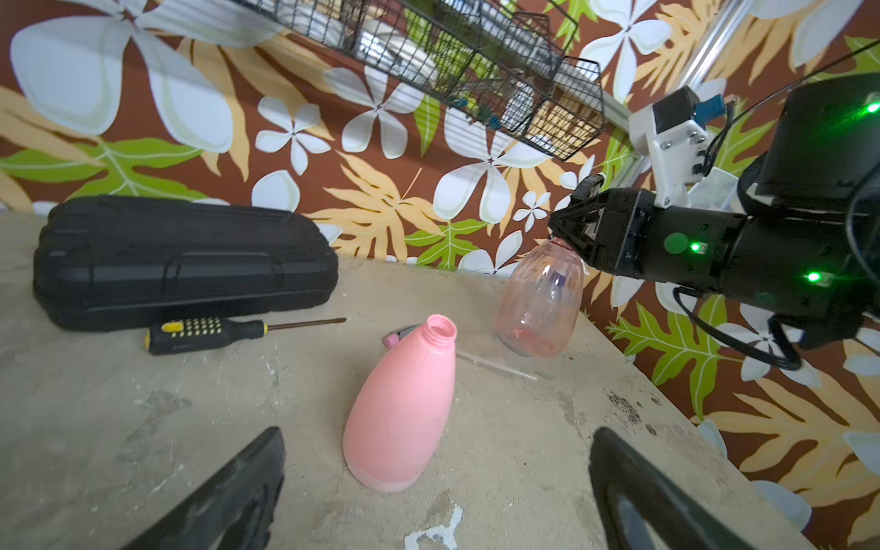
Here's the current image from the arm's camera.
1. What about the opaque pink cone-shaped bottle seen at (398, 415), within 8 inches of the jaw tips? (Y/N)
Y.
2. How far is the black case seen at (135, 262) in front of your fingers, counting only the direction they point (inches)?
7.0 inches.
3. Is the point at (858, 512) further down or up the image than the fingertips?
Down.
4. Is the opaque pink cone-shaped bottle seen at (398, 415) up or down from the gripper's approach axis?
Down.
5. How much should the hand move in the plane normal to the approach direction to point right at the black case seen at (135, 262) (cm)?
Left 26.0 centimetres, down 2.4 centimetres.
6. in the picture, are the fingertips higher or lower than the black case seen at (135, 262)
Lower.
